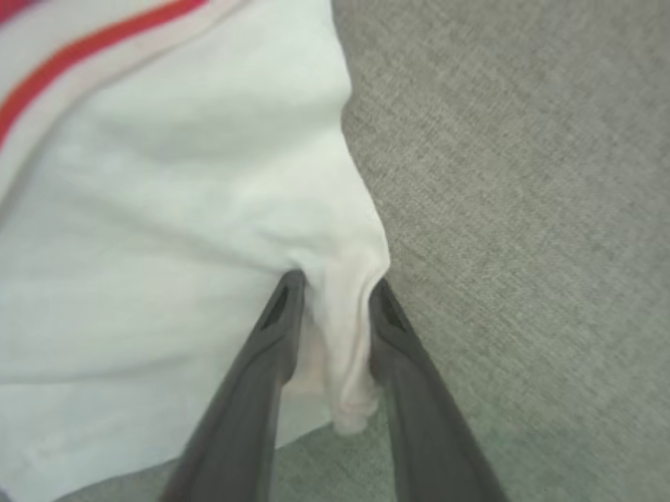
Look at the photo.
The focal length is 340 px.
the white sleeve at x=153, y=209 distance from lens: 8.6 centimeters
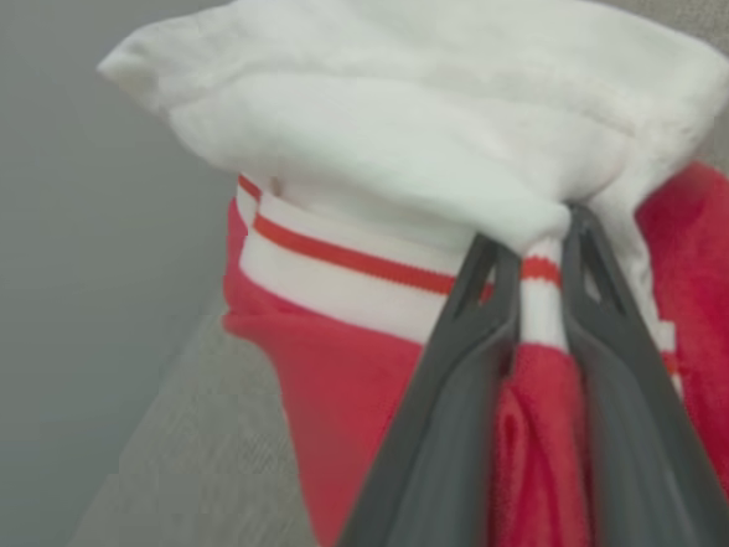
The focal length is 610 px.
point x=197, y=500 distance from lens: 25.4 centimeters
